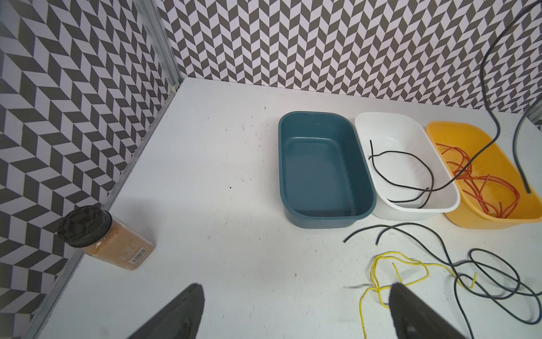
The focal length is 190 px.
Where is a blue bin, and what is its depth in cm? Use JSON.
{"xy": [328, 195], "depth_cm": 38.7}
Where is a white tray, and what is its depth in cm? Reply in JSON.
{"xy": [394, 132], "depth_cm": 49.4}
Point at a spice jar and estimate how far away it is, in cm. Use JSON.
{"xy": [91, 230], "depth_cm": 21.4}
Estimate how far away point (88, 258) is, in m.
0.286
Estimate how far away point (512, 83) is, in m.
0.593
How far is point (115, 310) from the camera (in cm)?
25.6
